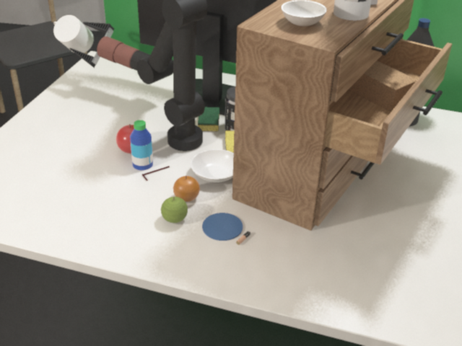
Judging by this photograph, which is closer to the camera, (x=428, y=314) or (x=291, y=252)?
(x=428, y=314)

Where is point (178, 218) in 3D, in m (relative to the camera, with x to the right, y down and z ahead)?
(-0.120, 0.104, 1.418)

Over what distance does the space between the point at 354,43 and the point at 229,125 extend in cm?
58.3

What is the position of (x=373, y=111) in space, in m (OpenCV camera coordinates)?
(0.329, -0.143, 1.427)

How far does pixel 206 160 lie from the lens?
163.1 centimetres

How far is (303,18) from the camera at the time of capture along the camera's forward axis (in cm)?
123.3

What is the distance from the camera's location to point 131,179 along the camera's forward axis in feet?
5.179

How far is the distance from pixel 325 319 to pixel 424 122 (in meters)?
0.849

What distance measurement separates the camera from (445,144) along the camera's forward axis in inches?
68.71

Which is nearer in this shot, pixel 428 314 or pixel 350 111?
pixel 428 314

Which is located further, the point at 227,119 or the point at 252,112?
the point at 227,119

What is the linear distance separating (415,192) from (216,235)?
529 mm

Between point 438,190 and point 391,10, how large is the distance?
483mm

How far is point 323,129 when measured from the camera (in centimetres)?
127.1

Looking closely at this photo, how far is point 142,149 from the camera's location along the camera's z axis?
61.97 inches

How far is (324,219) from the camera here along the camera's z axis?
1470 millimetres

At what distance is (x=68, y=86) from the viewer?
1.967m
